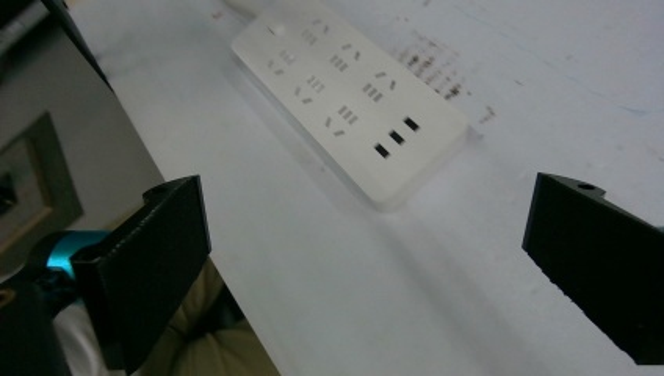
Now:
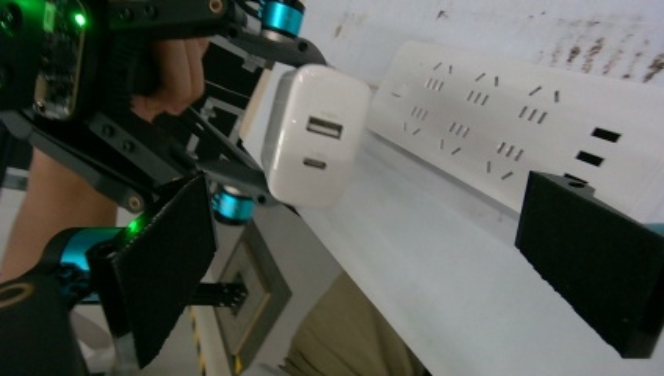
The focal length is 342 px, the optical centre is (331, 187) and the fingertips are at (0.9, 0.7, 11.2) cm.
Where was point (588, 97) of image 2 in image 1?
[411, 95]
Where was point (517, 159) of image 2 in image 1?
[351, 122]
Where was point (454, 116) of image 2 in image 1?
[315, 71]
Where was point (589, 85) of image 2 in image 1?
[415, 86]
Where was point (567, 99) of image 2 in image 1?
[398, 90]
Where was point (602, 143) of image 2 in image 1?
[407, 129]
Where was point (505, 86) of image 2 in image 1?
[361, 63]
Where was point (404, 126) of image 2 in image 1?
[270, 63]
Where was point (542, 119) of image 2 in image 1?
[378, 99]
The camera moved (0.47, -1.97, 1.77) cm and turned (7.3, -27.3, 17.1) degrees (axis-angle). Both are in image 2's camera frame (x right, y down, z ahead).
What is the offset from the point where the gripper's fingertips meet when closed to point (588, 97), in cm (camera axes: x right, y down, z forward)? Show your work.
In image 1: (411, 95)
Lens distortion: small
Corrected for the turn = (411, 95) rotated by (-7.3, 27.3, -17.1) degrees = (577, 73)
Shift in y = 73 − 97 = -24 px
Pixels from centre = 73 − 187 = -114 px
Depth = (focal length × move down − pixels from centre × move ahead) / shift = (342 × (-1.97) − (-114) × 1.77) / (-24) = (-673.74 − (-201.78)) / (-24) = -471.96 / (-24) = 19.7 cm
Right of the camera ≈ 15.0 cm
Down from the camera ≈ -5.2 cm
Offset = (right, down, depth) − fingertips = (15.0, -5.2, 19.7) − (0.9, 0.7, 11.2) = (14.1, -5.9, 8.5) cm
Between the fingers? no
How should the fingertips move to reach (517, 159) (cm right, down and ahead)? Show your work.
In image 1: (351, 122)
Lens distortion: small
Corrected for the turn = (351, 122) rotated by (-7.3, 27.3, -17.1) degrees = (511, 131)
Shift in y = 131 − 159 = -28 px
Pixels from centre = 131 − 187 = -56 px
Depth = (focal length × move down − pixels from centre × move ahead) / shift = (342 × (-1.97) − (-56) × 1.77) / (-28) = (-673.74 − (-99.12)) / (-28) = -574.62 / (-28) = 20.5 cm
Right of the camera ≈ 11.3 cm
Down from the camera ≈ -1.7 cm
Offset = (right, down, depth) − fingertips = (11.3, -1.7, 20.5) − (0.9, 0.7, 11.2) = (10.4, -2.4, 9.3) cm
Between the fingers? no
